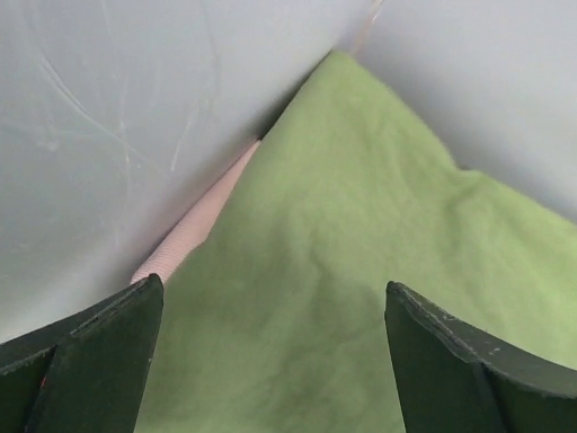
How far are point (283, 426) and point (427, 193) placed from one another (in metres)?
0.140

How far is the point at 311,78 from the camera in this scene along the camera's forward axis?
0.222 meters

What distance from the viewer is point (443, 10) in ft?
0.655

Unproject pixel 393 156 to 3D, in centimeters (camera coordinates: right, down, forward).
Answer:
(5.6, -3.2, 23.8)

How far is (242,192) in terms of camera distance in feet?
0.680

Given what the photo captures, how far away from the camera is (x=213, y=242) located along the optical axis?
0.648 feet

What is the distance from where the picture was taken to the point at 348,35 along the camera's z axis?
221 mm

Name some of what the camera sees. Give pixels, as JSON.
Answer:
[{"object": "green cloth", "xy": [378, 302]}]

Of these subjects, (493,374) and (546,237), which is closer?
(493,374)

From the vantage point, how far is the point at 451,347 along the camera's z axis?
0.090m

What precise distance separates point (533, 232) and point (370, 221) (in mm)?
93

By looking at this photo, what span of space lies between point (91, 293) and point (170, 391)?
5.5 centimetres

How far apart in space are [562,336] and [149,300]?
205 millimetres

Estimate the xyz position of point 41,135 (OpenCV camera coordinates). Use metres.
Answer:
(-0.049, -0.016, 0.088)

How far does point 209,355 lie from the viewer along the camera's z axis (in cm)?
18.9

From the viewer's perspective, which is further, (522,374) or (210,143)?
(210,143)

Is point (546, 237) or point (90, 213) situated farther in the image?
point (546, 237)

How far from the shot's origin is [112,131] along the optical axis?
0.107 metres
